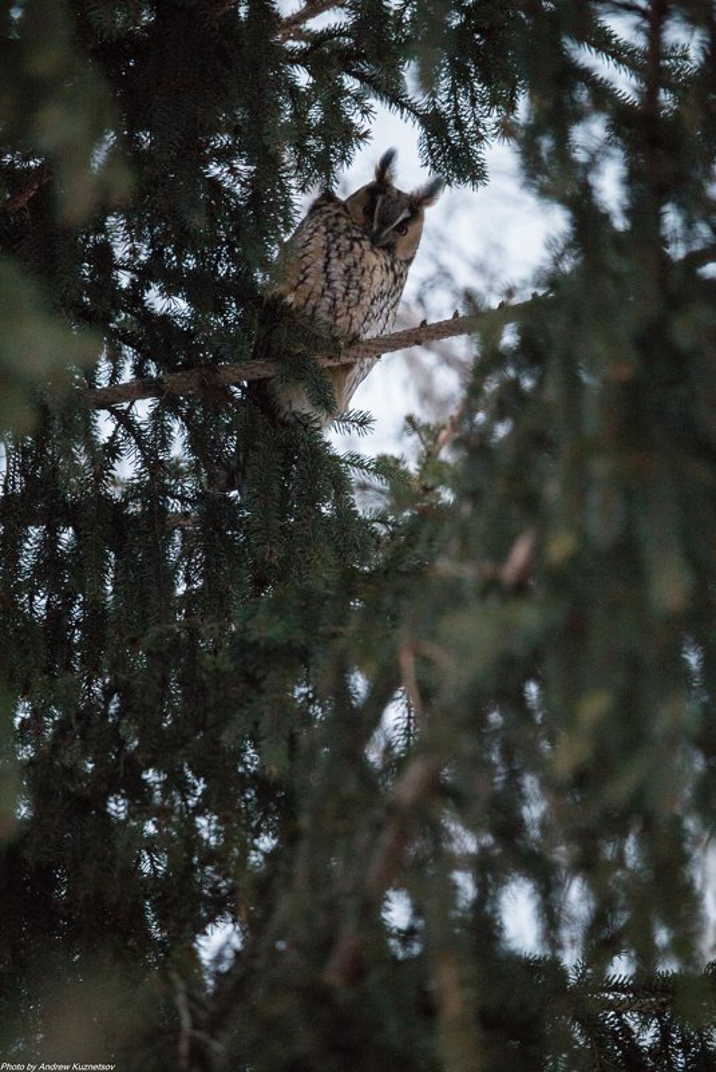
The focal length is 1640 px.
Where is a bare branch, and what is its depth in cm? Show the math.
Location: (268, 370)
Edges: (91, 402), (533, 305)
Size in the image = √((533 − 91)² + (402 − 305)²) = 453 px
Physical size ≈ 55.0 cm
Distance = focal length × physical size / size in the image = 1640 × 55.0 / 453 = 199.1 cm
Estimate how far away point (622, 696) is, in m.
1.230
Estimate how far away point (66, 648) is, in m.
1.885
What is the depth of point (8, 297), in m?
1.300
